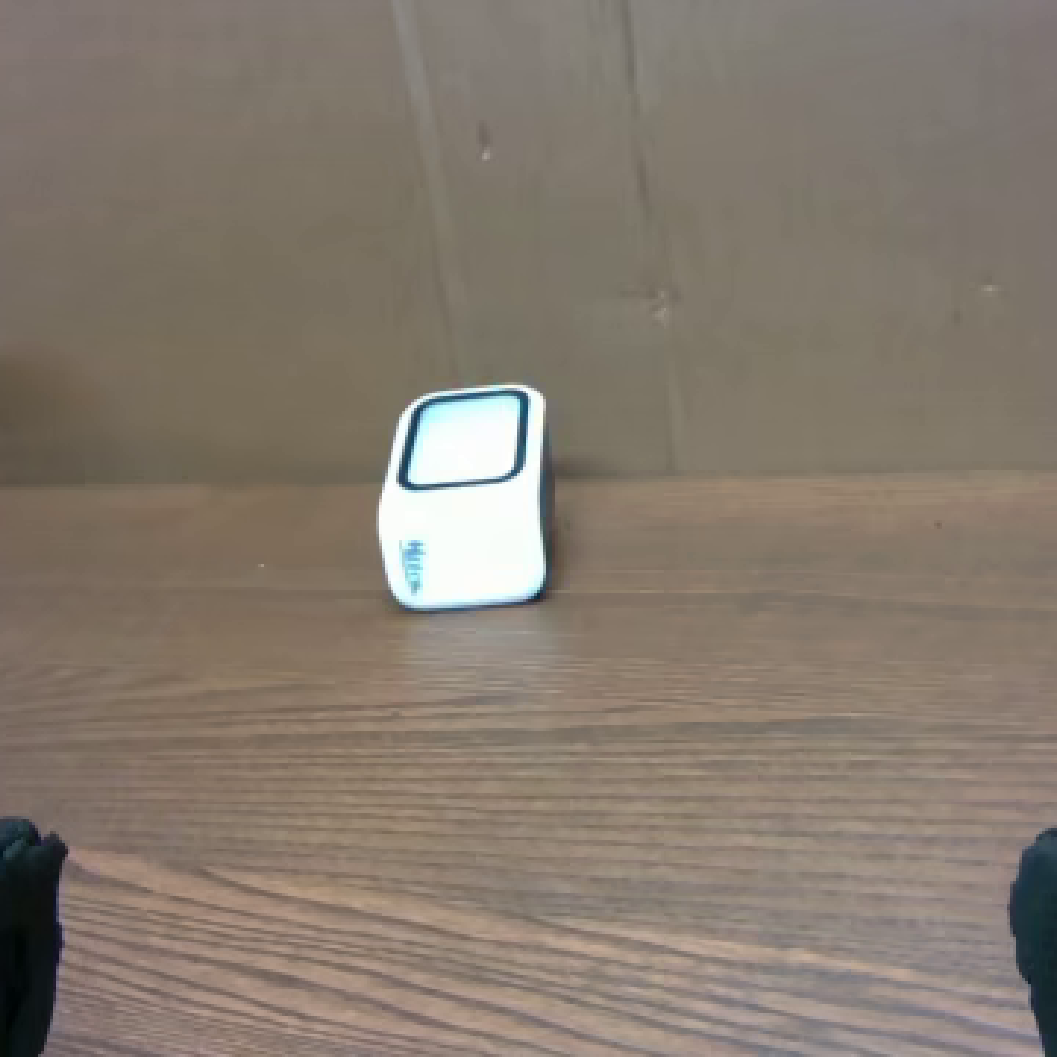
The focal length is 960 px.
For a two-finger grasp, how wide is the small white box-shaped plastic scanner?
About 9.2 centimetres, judging by the image.
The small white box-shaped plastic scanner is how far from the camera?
The depth is 52.8 centimetres.
